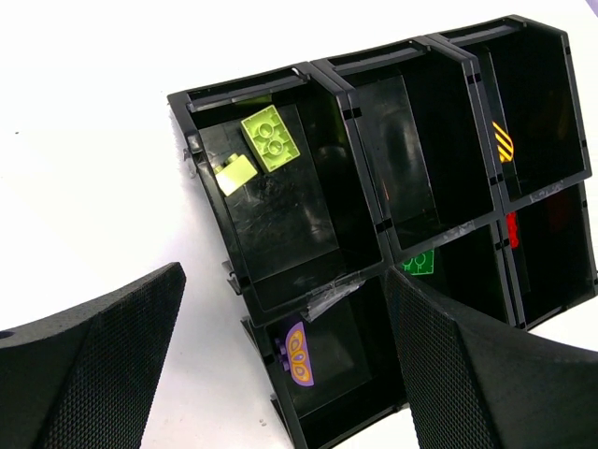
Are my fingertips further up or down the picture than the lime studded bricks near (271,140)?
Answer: The fingertips are further down in the picture.
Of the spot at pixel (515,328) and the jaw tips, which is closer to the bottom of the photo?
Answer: The spot at pixel (515,328) is nearer the bottom of the photo than the jaw tips.
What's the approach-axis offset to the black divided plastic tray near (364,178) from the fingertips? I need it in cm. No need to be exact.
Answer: Something like 12 cm.
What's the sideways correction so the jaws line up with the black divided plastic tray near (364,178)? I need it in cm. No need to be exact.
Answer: Close to 6 cm right.
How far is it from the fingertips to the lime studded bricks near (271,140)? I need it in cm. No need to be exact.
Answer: The lime studded bricks near (271,140) is 18 cm away.
